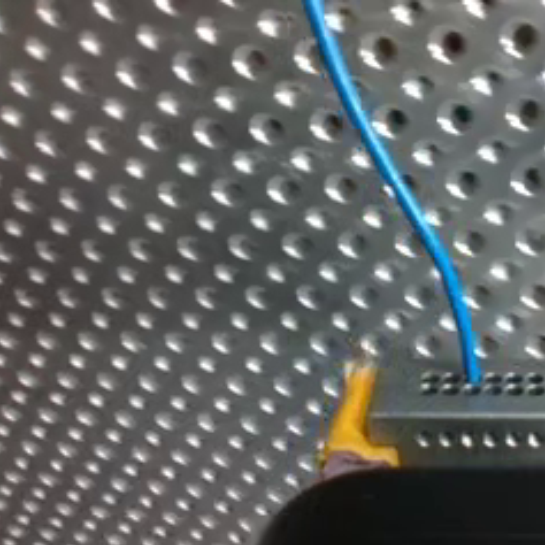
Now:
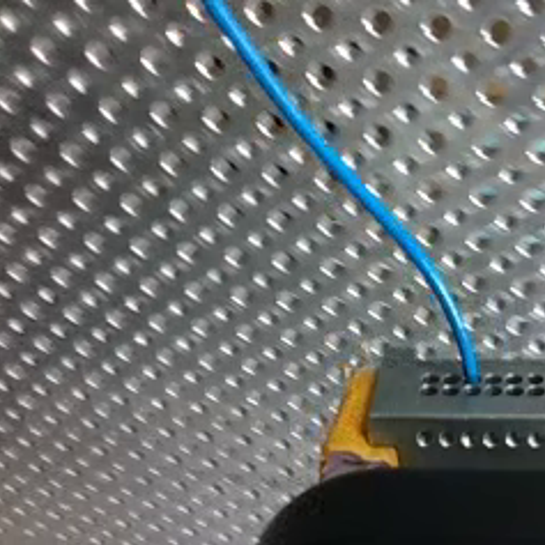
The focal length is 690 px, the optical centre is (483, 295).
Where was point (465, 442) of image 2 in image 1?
moved
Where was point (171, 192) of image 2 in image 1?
out of view
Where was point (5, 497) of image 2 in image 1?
out of view
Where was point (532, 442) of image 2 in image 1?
moved
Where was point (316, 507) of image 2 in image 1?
on the gripper
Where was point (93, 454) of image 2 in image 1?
out of view
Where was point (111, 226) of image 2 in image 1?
out of view
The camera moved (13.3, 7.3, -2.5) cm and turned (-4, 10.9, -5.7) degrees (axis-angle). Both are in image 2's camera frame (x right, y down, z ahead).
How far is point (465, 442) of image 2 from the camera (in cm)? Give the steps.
Match in image 1: it moved, so can't triangulate
Estimated depth ≈ 11.4 cm
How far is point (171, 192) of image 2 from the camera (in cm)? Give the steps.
Match in image 1: out of view, so can't triangulate
Estimated depth ≈ 27.5 cm
